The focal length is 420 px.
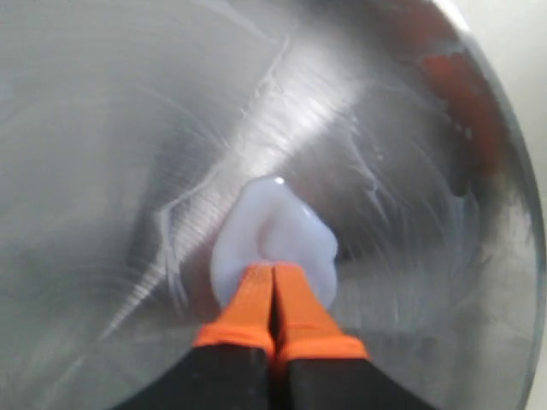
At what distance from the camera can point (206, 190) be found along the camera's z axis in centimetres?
11.4

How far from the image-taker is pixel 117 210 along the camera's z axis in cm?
11.0

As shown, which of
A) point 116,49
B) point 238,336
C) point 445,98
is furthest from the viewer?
point 445,98

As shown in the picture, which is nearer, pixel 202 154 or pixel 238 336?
pixel 238 336

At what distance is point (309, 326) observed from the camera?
0.277 feet

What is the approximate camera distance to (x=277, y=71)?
0.115 meters

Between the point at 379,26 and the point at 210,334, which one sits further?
the point at 379,26

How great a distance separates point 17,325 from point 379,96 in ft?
0.376

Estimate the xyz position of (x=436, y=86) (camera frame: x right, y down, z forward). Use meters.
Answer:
(0.048, -0.029, 0.124)

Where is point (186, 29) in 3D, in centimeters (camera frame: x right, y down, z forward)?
(-2.2, -4.0, 10.7)

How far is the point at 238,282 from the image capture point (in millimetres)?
120

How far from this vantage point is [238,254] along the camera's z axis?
0.118 m

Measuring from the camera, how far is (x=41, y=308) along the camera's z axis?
109 mm

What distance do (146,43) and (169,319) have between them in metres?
0.074

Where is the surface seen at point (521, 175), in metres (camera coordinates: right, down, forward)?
(0.078, -0.003, 0.133)

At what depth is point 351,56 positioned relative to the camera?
0.118m

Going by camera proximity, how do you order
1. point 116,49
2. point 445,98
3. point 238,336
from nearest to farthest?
point 238,336
point 116,49
point 445,98

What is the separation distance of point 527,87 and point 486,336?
3.17 inches

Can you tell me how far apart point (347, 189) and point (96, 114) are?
0.233 feet

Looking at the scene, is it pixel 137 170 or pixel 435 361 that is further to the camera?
pixel 435 361

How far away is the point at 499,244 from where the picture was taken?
0.438ft

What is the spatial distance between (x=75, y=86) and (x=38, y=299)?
0.179 ft
